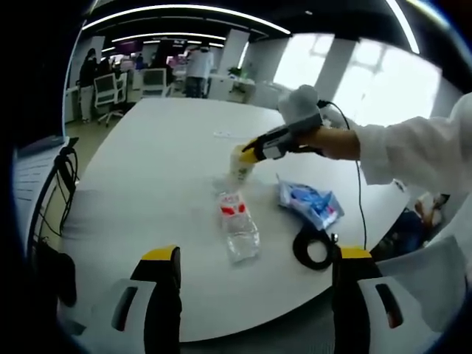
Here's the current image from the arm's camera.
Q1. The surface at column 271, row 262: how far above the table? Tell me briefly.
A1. It's 0.0cm up.

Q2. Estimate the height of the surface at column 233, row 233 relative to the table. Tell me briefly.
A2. It's 3.5cm up.

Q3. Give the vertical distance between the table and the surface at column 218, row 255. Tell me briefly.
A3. Its height is 0.0cm.

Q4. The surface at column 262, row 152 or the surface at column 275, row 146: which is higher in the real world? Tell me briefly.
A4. The surface at column 275, row 146 is higher.

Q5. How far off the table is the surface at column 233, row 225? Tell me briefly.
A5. Its height is 4.4cm.

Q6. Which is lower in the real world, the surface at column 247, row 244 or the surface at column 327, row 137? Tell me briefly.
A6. The surface at column 247, row 244 is lower.

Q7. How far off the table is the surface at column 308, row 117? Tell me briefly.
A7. It's 22.7cm up.

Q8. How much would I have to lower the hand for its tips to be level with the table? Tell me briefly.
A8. The tips are 15.1cm up.

